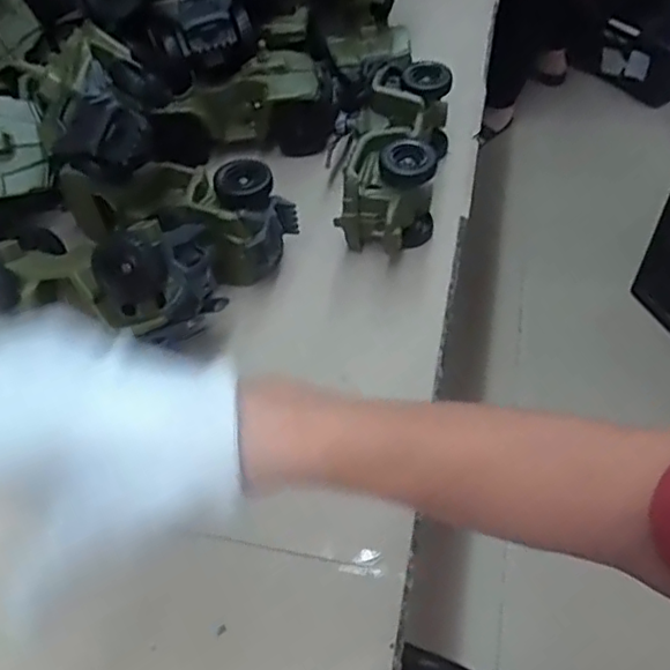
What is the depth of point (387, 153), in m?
0.541
